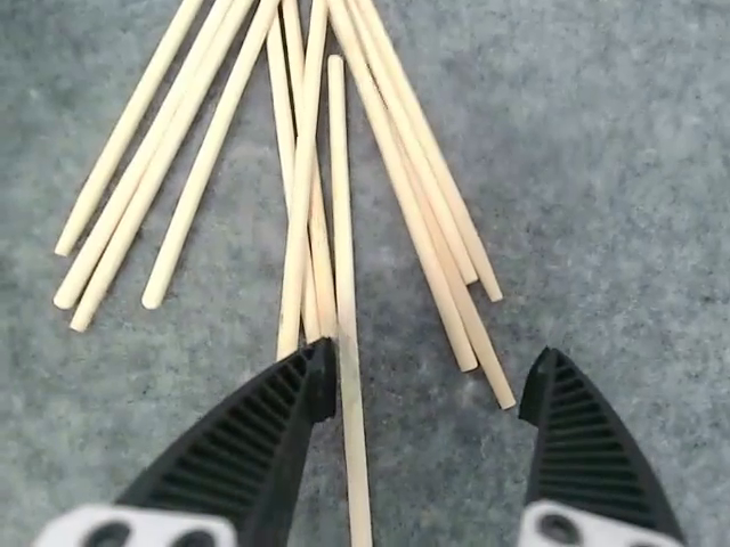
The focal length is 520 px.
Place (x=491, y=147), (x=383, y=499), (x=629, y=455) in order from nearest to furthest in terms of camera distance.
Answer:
(x=629, y=455) < (x=383, y=499) < (x=491, y=147)

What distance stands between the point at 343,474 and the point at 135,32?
169mm

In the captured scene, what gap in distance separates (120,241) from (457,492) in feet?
0.42

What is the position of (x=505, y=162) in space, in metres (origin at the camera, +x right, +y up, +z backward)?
(0.051, 0.038, -0.180)

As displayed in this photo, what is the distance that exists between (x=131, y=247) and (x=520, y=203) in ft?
0.42

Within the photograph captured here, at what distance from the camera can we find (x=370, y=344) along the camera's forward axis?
161mm

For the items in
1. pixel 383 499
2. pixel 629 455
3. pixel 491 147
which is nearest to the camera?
pixel 629 455

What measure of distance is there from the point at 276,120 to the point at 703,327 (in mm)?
155

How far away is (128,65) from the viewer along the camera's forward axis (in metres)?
0.18

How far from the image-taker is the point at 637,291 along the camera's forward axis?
6.64 inches

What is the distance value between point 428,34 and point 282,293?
4.38 inches

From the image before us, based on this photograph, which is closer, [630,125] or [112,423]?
[112,423]

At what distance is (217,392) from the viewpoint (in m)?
0.15

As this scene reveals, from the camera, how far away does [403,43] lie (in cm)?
19.1

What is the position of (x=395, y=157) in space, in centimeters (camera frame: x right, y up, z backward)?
(1.2, 3.8, -17.4)

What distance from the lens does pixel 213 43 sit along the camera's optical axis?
181 millimetres

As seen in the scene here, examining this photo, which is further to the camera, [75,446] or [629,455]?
[75,446]

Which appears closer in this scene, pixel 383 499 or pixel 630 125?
pixel 383 499

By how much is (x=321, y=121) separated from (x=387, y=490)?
122 mm

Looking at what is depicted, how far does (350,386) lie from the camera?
0.15 m

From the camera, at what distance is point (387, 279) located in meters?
0.17

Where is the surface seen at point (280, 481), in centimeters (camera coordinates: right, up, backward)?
(-1.4, -3.7, -9.2)

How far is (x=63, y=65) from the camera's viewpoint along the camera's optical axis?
183 mm
